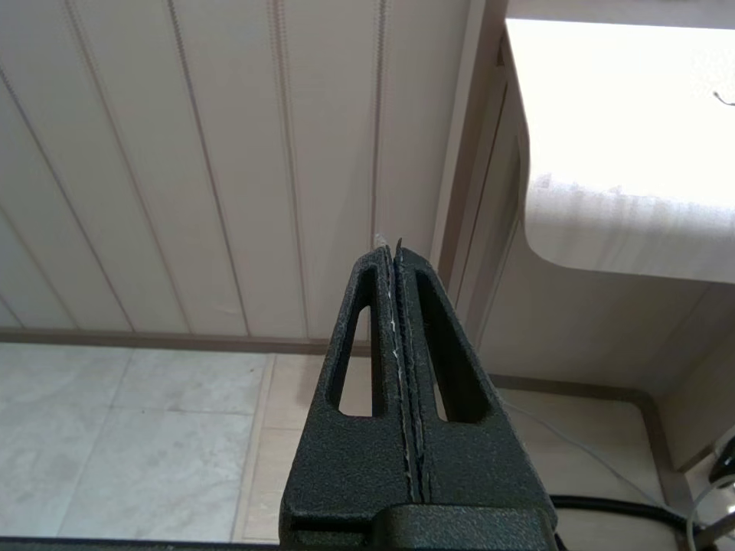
Measured from the camera, the closer of the spot at pixel (510, 23) and the spot at pixel (631, 78) is the spot at pixel (631, 78).
Between the spot at pixel (56, 390) and the spot at pixel (550, 279), the greater distance from the camera belongs to the spot at pixel (56, 390).
The real-world distance between the spot at pixel (510, 23) and the spot at pixel (565, 226) is approximately 20.4 centimeters.
In the real scene, the spot at pixel (550, 279) and the spot at pixel (602, 496) are separated by 39.6 centimeters, point to point.
When the spot at pixel (565, 226) and the spot at pixel (575, 407) are compared by camera distance, the farther is the spot at pixel (575, 407).
In camera coordinates, the spot at pixel (602, 496) has a depth of 87.2 centimeters.
The distance separating the spot at pixel (575, 407) and the spot at pixel (56, 390) is roughly 101.3 centimeters.
